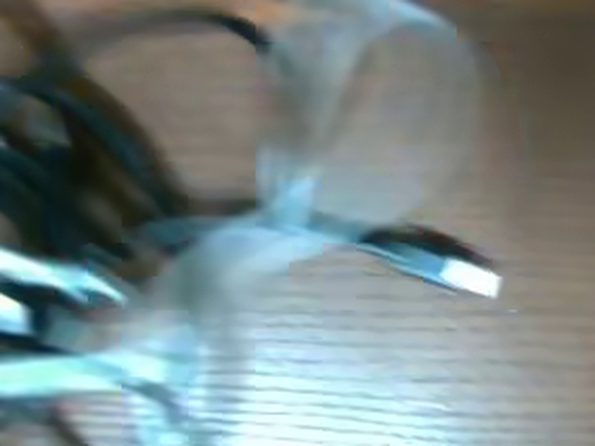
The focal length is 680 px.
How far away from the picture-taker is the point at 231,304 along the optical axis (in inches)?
8.56

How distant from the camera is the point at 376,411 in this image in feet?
0.685

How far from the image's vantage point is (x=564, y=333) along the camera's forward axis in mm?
197

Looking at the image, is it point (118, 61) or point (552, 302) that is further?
point (118, 61)

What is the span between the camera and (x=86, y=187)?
22.6 centimetres

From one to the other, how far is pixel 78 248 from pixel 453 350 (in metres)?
0.123

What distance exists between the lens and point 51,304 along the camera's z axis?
0.229m

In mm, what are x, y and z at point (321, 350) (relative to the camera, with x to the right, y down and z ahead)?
(8, 40, 212)

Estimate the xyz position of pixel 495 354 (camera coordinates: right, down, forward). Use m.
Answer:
(0.061, 0.040, 0.201)

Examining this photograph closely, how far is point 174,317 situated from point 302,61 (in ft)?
0.292

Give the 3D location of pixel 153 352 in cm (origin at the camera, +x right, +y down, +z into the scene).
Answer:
(-4.5, 4.2, 22.3)

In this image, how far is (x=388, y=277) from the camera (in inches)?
8.16

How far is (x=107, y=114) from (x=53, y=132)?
19 millimetres

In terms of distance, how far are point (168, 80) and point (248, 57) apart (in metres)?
0.026

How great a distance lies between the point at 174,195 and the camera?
0.220 metres

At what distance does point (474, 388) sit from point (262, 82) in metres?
0.114

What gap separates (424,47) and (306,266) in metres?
0.075

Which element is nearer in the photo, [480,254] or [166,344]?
[480,254]

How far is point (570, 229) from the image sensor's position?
19.6 cm

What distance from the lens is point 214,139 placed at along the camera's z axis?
0.713ft
